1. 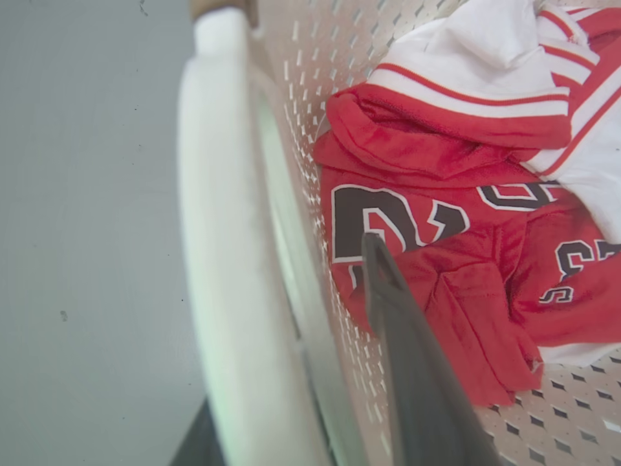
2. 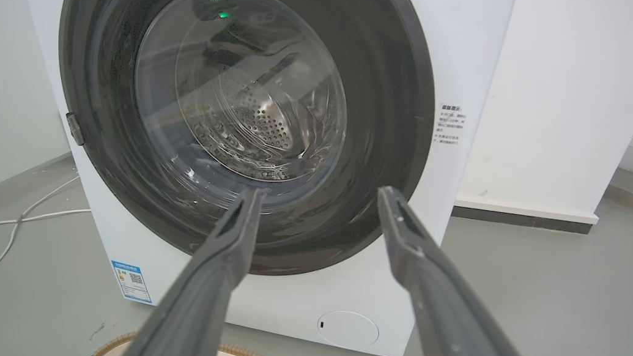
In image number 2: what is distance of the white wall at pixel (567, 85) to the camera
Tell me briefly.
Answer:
That's 812 mm.
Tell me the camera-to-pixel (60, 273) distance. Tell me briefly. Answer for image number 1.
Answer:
Roughly 435 mm.
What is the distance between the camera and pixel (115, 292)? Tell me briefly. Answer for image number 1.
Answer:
It's roughly 429 mm from the lens.
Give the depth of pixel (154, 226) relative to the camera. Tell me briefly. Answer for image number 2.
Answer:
It's roughly 485 mm from the lens.
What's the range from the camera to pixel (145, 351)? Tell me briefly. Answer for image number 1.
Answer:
That's 429 mm.
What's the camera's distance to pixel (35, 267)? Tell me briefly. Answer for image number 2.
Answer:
It's about 780 mm away.
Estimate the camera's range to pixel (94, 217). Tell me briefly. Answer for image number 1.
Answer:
The camera is 429 mm from pixel (94, 217).
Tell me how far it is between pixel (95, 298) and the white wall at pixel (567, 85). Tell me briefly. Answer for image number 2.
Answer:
Roughly 1334 mm in a straight line.
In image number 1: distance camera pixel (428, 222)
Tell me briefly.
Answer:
It's about 194 mm away.
